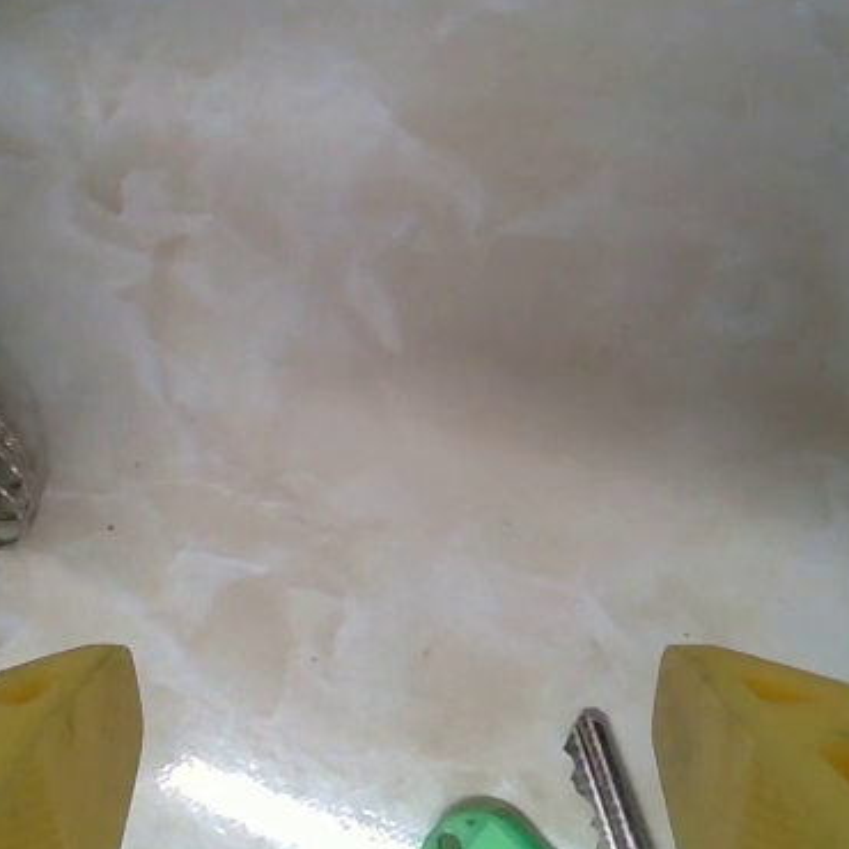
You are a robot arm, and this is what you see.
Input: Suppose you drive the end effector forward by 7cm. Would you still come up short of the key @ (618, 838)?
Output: no
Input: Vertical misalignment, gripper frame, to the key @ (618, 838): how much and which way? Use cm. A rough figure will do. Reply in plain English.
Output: I'd say 6cm down.
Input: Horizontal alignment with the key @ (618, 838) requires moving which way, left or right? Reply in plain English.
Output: From what I can see, right.
